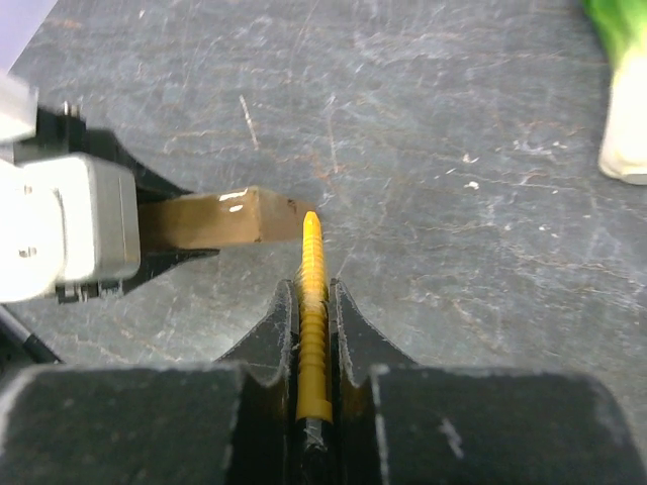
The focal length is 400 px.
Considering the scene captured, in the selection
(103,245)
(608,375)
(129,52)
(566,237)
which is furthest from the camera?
(129,52)

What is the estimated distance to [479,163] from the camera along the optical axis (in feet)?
1.118

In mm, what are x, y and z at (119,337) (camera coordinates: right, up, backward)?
(-202, -95, -392)

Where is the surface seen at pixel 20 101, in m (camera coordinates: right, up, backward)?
(-0.092, 0.043, -0.120)

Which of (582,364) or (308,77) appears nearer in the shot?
(582,364)

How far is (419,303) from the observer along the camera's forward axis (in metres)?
0.328

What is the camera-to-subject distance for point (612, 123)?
0.289m

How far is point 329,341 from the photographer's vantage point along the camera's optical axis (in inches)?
4.47

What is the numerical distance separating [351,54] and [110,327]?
369 millimetres

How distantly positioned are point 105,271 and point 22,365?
1.243 ft

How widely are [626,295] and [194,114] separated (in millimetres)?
431

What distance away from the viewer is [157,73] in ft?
1.507

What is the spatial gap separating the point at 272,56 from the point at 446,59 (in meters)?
0.180

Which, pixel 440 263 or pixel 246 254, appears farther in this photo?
pixel 246 254

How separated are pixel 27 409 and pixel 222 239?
0.682ft

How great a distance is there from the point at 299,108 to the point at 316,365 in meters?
0.342

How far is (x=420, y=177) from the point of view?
0.352 m

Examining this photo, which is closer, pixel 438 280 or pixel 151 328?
pixel 438 280

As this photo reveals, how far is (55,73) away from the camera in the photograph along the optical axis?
19.84 inches

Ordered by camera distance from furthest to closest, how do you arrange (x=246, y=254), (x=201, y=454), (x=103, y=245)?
(x=246, y=254) > (x=103, y=245) > (x=201, y=454)

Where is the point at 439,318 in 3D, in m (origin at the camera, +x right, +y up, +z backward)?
(0.096, -0.062, -0.321)

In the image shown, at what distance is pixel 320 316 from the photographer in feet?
0.409

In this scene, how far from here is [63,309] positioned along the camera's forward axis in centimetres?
41.8
